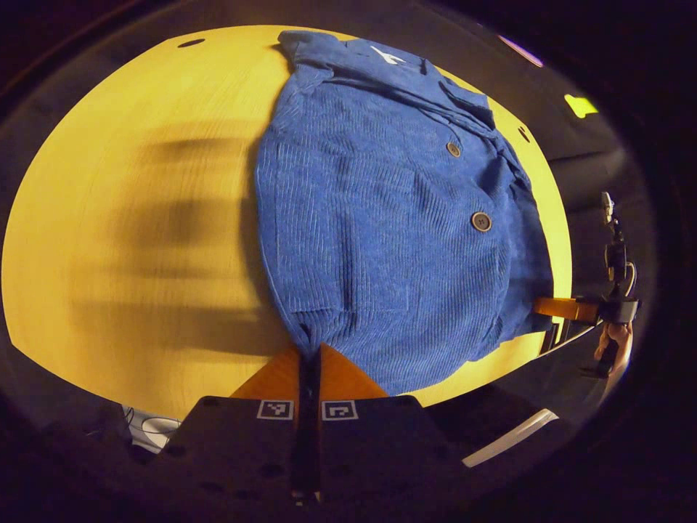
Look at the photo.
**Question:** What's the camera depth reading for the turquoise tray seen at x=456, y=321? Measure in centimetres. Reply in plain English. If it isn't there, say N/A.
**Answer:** N/A

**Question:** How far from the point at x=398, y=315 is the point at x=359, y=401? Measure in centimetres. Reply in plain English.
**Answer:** Roughly 10.3 centimeters in a straight line.

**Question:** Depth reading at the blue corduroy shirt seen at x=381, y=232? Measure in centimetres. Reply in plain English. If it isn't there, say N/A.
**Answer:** I'd say 18.4 centimeters.

